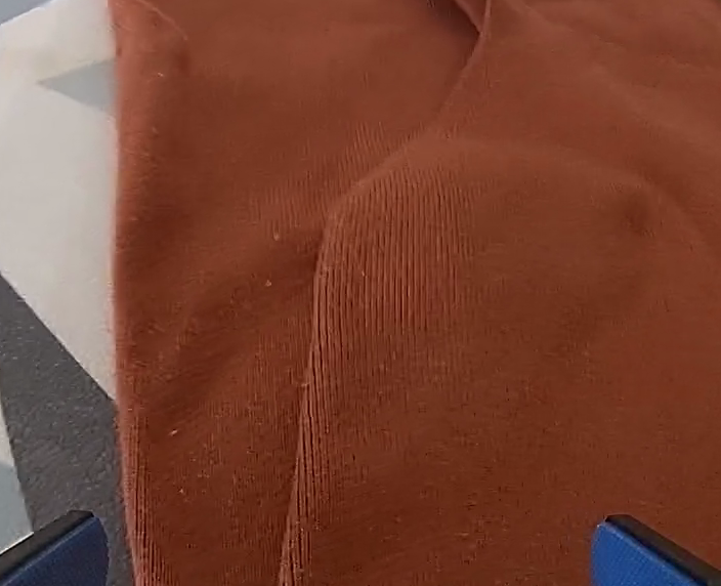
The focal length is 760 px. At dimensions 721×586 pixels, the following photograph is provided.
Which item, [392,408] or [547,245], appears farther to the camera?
[547,245]

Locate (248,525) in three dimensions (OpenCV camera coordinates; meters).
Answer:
(-0.026, 0.053, 0.167)

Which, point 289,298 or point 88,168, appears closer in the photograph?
point 289,298

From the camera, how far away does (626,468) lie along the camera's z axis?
190mm

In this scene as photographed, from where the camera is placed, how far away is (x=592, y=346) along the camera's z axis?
21.2 cm

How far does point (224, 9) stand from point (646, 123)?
0.17 metres

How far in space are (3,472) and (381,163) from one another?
0.492 feet

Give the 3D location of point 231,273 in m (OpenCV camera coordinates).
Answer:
(-0.036, -0.006, 0.211)

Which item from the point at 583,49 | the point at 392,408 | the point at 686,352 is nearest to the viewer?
the point at 392,408

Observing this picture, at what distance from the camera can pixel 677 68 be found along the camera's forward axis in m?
0.31

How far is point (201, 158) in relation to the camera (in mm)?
238

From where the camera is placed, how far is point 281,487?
0.575 ft

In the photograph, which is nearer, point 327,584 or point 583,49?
point 327,584

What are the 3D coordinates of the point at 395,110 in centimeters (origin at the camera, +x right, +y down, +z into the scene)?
(1.3, -6.6, 26.9)

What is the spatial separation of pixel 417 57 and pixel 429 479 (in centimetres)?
17.8

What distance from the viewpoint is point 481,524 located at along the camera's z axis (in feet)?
0.57

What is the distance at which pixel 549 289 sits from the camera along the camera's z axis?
0.22 meters

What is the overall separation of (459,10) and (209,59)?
0.380ft

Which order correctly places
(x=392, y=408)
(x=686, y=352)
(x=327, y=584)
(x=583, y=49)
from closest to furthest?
(x=327, y=584) → (x=392, y=408) → (x=686, y=352) → (x=583, y=49)

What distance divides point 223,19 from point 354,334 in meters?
0.16

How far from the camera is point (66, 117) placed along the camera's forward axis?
0.26 m

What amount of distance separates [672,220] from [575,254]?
4.8cm

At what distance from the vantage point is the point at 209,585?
15.6cm
